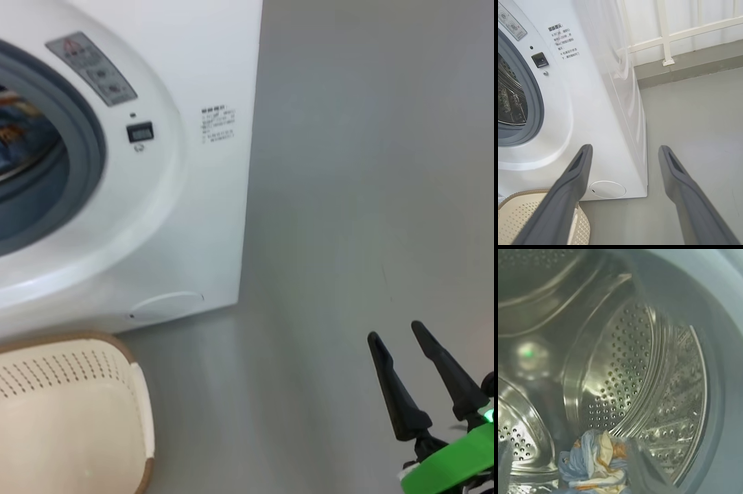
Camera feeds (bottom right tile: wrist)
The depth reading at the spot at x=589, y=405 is 22.7 inches.
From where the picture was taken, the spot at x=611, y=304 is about 19.7 inches away.
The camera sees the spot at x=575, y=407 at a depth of 22.0 inches.
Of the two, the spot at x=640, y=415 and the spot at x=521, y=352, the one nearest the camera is the spot at x=521, y=352.
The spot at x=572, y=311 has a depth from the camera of 18.7 inches.
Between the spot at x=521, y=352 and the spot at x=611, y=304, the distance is 6.9 inches.
